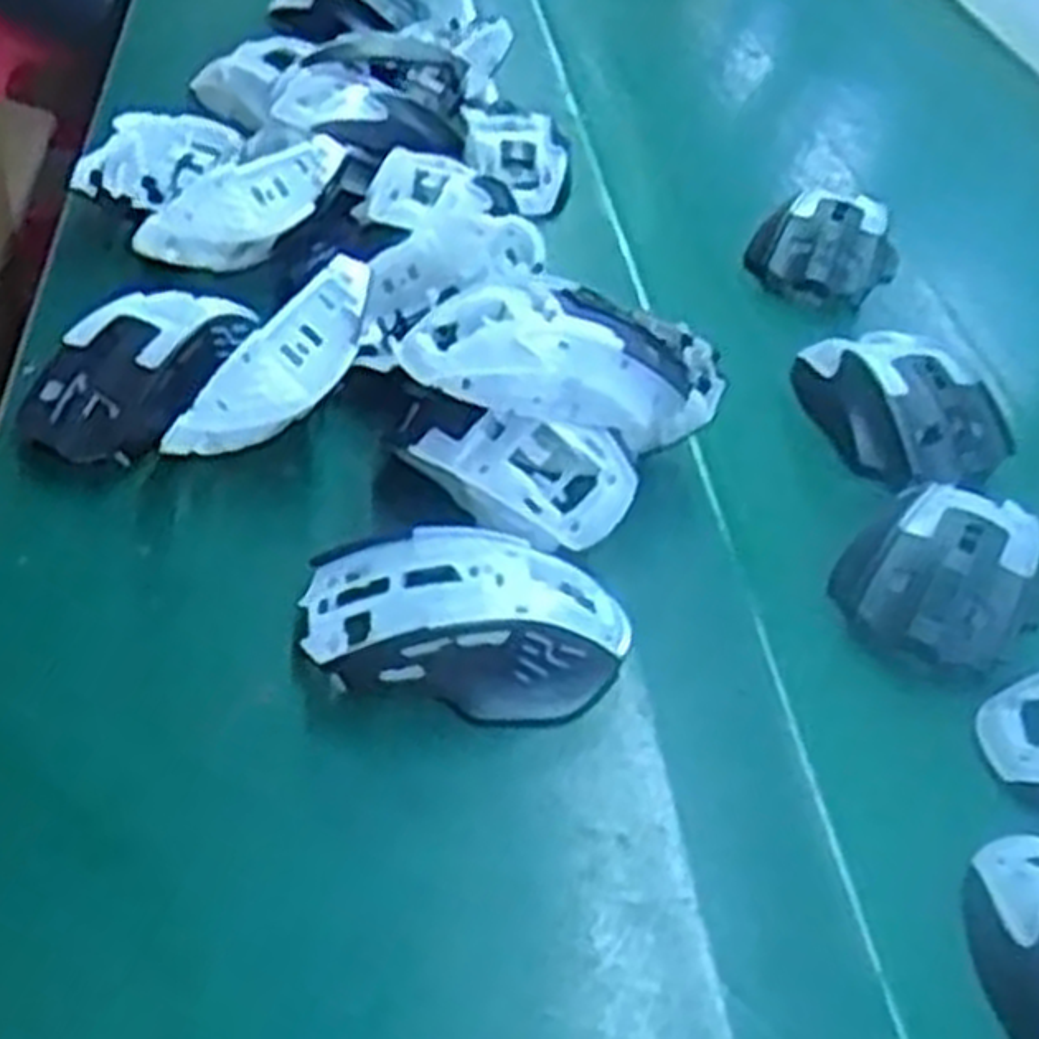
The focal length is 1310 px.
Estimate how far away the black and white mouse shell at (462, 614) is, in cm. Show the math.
Opposite edges: (307, 583), (625, 660)
Physical size ~ 11.4 cm
Size in the image = sqrt((625 - 307)**2 + (660 - 583)**2) = 327 px
Depth = focal length * physical size / size in the image = 1310 * 11.4 / 327 = 45.7 cm
